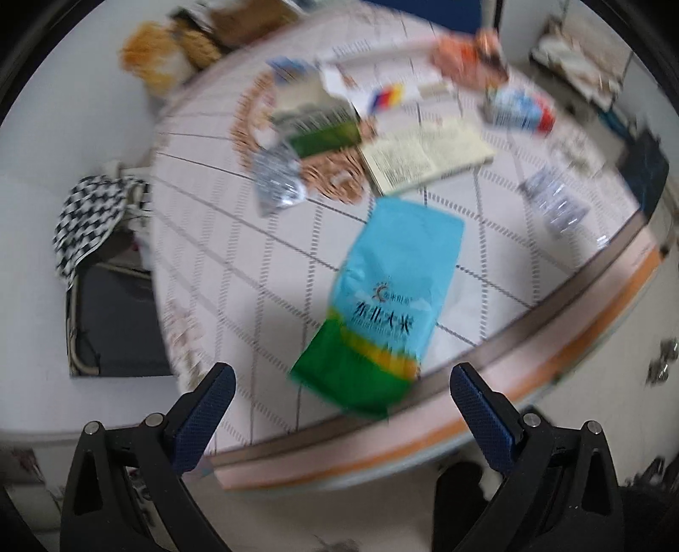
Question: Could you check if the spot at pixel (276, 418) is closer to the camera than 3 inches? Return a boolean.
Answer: false

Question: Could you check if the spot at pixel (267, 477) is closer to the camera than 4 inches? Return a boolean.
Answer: false

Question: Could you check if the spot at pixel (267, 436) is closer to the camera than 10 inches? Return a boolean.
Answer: true

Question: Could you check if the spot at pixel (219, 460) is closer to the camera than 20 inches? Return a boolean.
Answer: true

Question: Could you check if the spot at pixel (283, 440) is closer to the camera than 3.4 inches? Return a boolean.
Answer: false

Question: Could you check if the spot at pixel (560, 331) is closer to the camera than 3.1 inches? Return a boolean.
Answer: false

